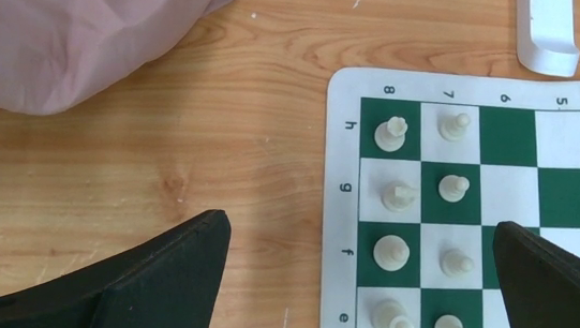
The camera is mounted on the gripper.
**Question:** Please tell me whether the surface at 130,303 or the surface at 433,60 is farther from the camera. Format: JSON
**Answer:** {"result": "surface at 433,60"}

**Question:** Find the depth of the surface at 134,83. Report lengths in mm. A rough figure will do. Format: JSON
**Answer:** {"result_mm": 284}

**Question:** How far is the surface at 103,72 away from the surface at 433,60? Report lengths in mm. A rough figure will do. Format: JSON
**Answer:** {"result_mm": 185}

**Question:** which one closer to camera, the surface at 103,72 or the surface at 405,85? Format: JSON
**Answer:** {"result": "surface at 103,72"}

